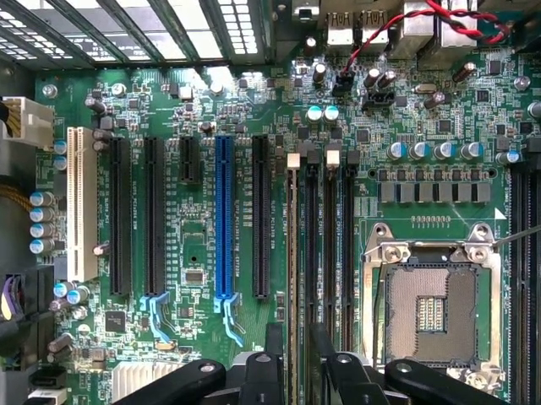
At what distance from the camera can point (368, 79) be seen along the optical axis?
0.181 meters

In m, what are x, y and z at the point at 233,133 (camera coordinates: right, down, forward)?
(-0.021, -0.042, 0.193)

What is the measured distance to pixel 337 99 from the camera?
190mm

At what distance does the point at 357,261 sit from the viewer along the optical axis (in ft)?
0.620

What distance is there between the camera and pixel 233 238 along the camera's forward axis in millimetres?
193

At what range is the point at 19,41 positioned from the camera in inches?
6.47

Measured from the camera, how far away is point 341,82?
17.6cm

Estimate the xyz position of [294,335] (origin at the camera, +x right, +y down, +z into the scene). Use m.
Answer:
(0.014, 0.073, 0.188)

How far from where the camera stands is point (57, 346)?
0.187 m

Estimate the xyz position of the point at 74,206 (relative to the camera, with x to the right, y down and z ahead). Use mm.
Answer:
(-108, 0, 182)

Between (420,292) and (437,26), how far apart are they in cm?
13.8

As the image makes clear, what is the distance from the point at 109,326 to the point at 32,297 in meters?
0.044

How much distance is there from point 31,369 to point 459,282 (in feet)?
0.827

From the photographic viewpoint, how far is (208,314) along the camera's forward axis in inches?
7.62

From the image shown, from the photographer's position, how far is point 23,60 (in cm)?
18.4

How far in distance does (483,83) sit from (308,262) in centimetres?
14.2

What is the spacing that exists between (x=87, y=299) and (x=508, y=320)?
243mm

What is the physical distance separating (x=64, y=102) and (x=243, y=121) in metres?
0.108
